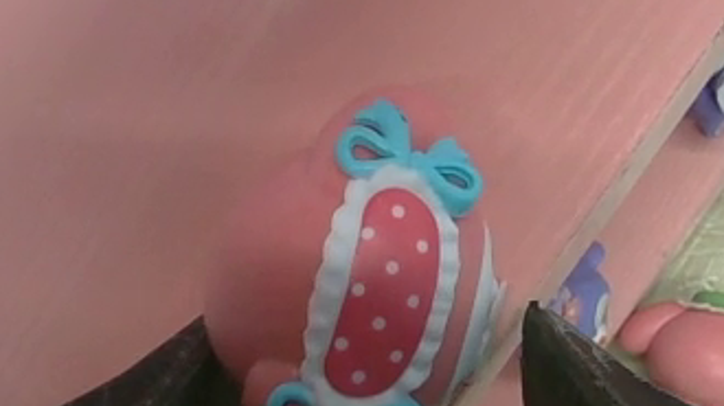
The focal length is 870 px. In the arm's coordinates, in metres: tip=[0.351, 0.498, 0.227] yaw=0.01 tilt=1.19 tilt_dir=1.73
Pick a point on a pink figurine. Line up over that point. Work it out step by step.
Pink figurine: pixel (707, 354)
Spot straight below the gripper: (377, 327)
Error right in the picture ≈ 0.052 m
Error up in the picture ≈ 0.014 m (measured parallel to the ground, though from here the point appears below the landing spot)
Picture right, in the arm's axes = (cos(yaw), sin(yaw)) = (cos(0.01), sin(0.01)) = (1.000, 0.010)
Picture up, in the arm's axes = (-sin(yaw), cos(yaw)) = (-0.010, 1.000)
Move = error right · picture right + error up · picture up = 0.052 · (1.000, 0.010) + 0.014 · (-0.010, 1.000) = (0.052, 0.015) m
Goal = tip + move = (0.351, 0.498) + (0.052, 0.015) = (0.403, 0.513) m
Distance to move = √(0.052² + 0.015²) = 0.054 m
Lined up already (within 0.02 m)? 0.054 ≥ 0.02, so no
